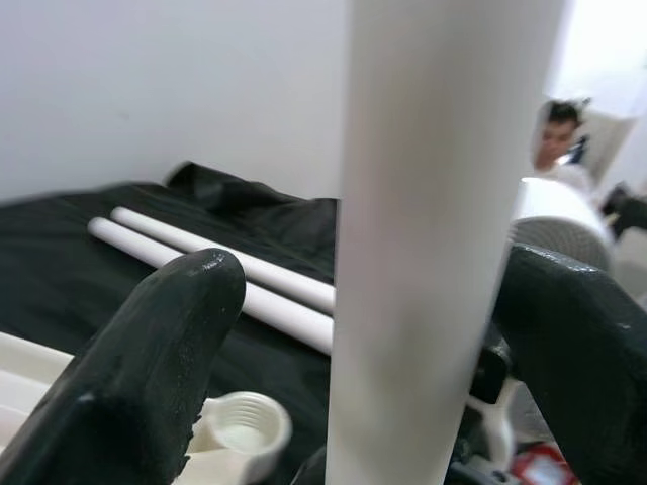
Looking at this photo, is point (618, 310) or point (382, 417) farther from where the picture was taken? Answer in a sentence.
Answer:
My answer is point (382, 417).
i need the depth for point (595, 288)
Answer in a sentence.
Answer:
It's about 6.9 cm away.
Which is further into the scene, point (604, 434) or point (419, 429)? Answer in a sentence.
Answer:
I think point (419, 429).
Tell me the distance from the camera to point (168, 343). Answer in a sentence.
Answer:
That's 6.3 cm.
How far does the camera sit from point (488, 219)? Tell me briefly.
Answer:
Looks like 6.8 cm.
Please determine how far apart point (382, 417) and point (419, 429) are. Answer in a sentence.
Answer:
I get 1.0 cm.
